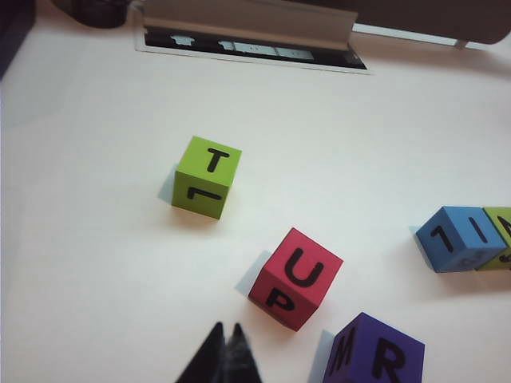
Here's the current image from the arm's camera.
Measured from the fingertips, the red block at <293, 281> is 18 centimetres away.
Ignoring sideways offset, the lime green block at <208, 163> is ahead of the fingertips along the approach axis by 24 centimetres.
With the gripper as reference, the lime green block at <208, 163> sits to the left.
